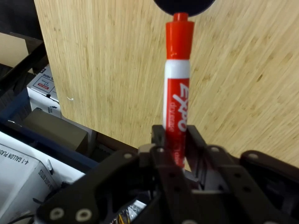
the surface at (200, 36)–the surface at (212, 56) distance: 48 millimeters
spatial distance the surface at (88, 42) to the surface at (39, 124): 616 millimeters
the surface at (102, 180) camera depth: 99 millimeters
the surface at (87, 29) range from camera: 511 millimeters
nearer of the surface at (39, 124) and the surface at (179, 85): the surface at (179, 85)
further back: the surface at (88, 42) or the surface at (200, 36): the surface at (88, 42)
